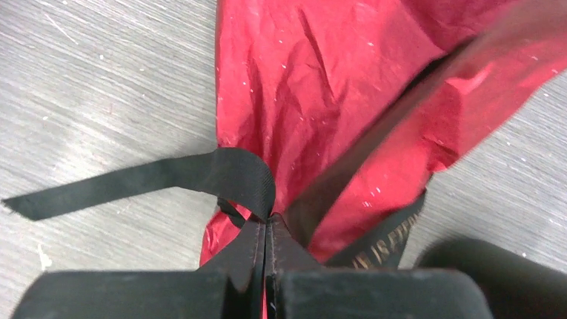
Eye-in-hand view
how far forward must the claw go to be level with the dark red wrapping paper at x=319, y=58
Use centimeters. The dark red wrapping paper at x=319, y=58 is 14 centimeters ahead.
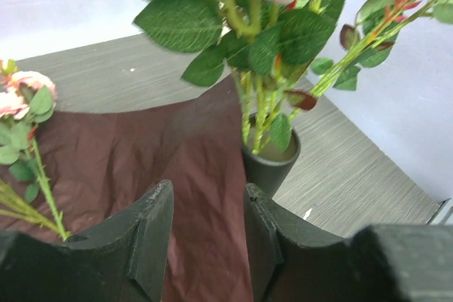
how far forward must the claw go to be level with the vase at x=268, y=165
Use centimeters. The vase at x=268, y=165 is 8 centimeters ahead.
